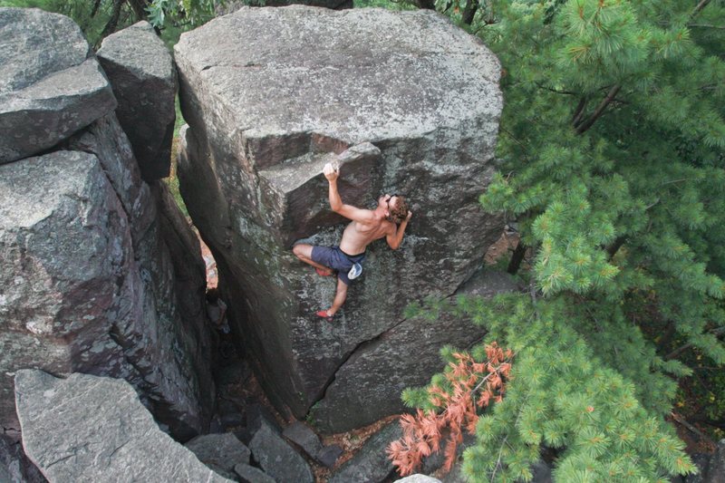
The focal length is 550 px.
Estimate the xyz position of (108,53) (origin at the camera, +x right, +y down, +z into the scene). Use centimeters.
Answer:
(-272, -201, 594)

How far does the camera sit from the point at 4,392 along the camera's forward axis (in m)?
5.36

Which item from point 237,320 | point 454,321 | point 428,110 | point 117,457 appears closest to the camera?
point 117,457

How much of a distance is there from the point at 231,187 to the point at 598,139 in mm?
4060

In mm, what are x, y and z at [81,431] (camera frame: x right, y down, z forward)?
(-2450, 1657, 4832)

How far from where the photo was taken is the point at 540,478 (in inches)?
229

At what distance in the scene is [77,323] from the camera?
5.05 metres

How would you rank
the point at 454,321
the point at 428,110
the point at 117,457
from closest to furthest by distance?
the point at 117,457
the point at 428,110
the point at 454,321

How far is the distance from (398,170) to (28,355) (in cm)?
391

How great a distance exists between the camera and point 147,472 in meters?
4.71

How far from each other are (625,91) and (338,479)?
5.72 m

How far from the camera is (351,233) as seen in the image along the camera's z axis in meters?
5.69

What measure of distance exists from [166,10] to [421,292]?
5163mm

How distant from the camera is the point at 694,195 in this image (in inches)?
206

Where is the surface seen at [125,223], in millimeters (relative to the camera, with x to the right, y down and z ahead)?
(-2429, -186, 5688)

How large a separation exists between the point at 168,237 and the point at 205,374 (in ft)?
6.79

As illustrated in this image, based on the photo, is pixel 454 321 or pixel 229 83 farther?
pixel 454 321

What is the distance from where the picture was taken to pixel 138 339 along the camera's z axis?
19.2ft

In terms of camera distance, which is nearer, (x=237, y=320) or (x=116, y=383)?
(x=116, y=383)

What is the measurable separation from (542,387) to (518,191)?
2.00 metres

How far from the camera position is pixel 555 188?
204 inches

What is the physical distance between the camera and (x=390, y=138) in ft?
17.7
